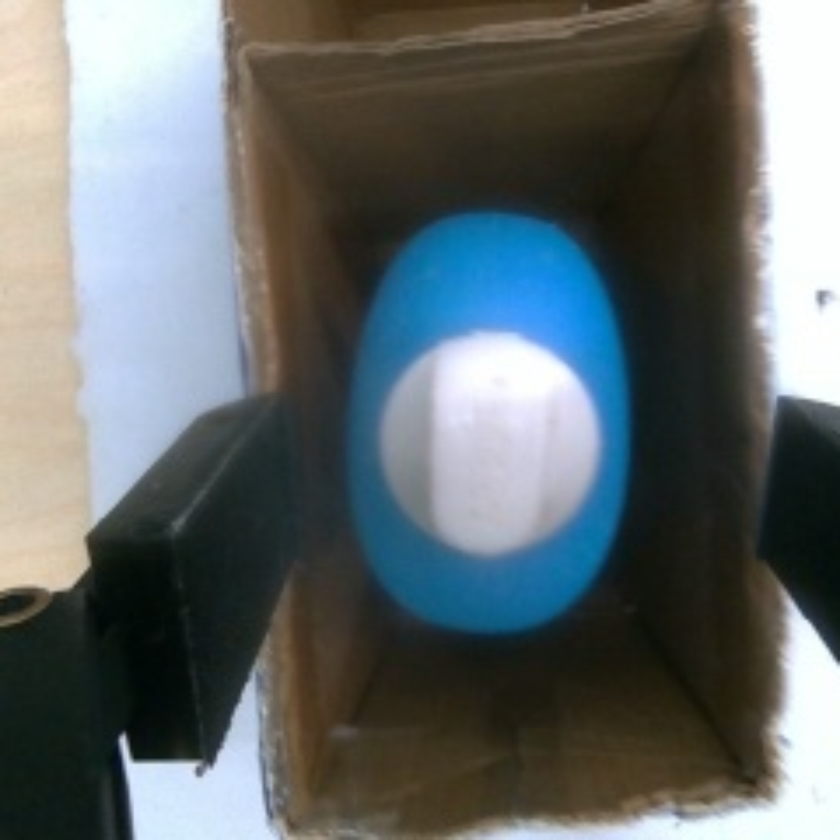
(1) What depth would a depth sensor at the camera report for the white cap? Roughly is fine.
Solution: I'd estimate 4 in.
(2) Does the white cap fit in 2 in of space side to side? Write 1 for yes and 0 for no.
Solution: 1
